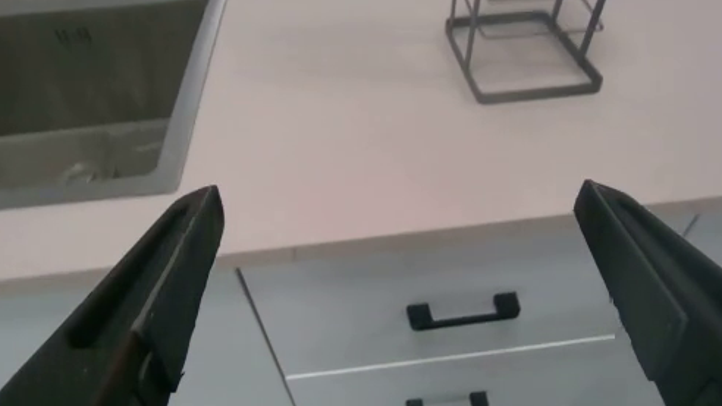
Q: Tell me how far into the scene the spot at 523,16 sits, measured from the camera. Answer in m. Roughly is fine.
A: 0.55 m
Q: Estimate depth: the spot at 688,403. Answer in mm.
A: 83 mm
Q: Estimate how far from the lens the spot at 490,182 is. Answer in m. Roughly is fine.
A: 0.36 m
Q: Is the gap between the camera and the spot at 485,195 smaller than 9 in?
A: no
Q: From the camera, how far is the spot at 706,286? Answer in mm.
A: 89 mm
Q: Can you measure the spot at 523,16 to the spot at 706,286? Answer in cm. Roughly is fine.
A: 53 cm
